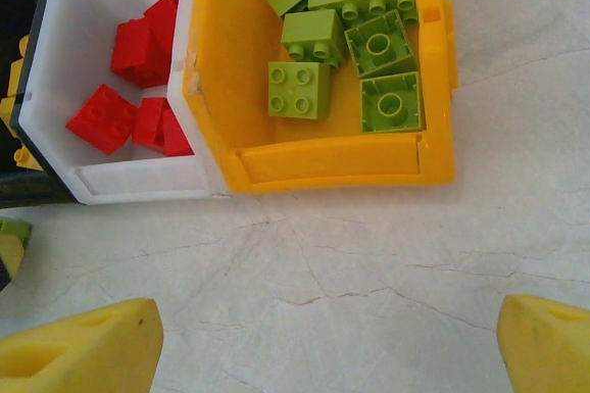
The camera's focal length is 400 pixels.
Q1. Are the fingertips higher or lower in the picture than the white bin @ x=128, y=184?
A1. The fingertips are lower in the picture.

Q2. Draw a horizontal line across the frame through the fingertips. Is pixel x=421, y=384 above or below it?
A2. Pixel x=421, y=384 appears below the fingertips in the frame.

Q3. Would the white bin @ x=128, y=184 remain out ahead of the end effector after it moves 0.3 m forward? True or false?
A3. False.

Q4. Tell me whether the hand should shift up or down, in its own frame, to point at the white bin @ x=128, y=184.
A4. The gripper should go down.

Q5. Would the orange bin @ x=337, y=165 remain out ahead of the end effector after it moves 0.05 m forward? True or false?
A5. True.

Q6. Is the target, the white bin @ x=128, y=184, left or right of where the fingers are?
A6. Left, that's it.

